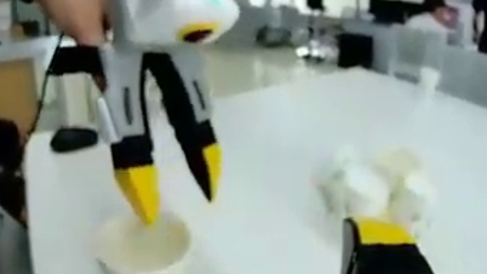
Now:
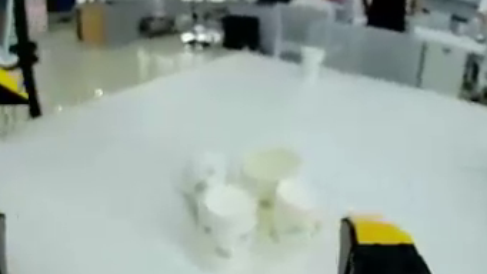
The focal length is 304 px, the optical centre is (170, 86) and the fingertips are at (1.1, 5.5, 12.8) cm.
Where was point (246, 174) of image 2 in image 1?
[379, 167]
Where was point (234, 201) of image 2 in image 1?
[373, 184]
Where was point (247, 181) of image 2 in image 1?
[380, 174]
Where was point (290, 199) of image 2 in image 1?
[416, 191]
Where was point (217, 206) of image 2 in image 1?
[359, 185]
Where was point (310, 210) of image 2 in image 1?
[430, 201]
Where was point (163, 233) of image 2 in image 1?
[297, 217]
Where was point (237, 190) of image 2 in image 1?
[375, 176]
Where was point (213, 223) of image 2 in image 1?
[349, 204]
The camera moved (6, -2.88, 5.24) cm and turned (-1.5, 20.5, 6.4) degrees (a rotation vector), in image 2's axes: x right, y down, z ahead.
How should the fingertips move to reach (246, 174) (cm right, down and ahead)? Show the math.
Match in image 1: (379, 167)
Lens distortion: too large to triangulate
Estimated depth ≈ 31.7 cm
Right of the camera ≈ 8.3 cm
Down from the camera ≈ 9.8 cm
Offset = (right, down, depth) - fingertips = (8.3, 9.8, 31.7) - (1.1, 5.5, 12.8) = (7.2, 4.3, 18.9) cm
Between the fingers? no
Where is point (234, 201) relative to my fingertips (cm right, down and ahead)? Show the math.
Match in image 1: (373, 184)
Lens distortion: too large to triangulate
Estimated depth ≈ 26.7 cm
Right of the camera ≈ 6.1 cm
Down from the camera ≈ 10.9 cm
Offset = (right, down, depth) - fingertips = (6.1, 10.9, 26.7) - (1.1, 5.5, 12.8) = (5.0, 5.4, 13.9) cm
Between the fingers? no
